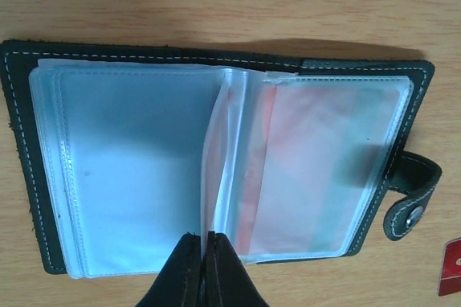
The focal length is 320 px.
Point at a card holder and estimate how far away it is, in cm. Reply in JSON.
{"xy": [149, 145], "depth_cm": 11.5}
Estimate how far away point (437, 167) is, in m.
0.127
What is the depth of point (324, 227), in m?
0.145
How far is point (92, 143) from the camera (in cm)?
11.3
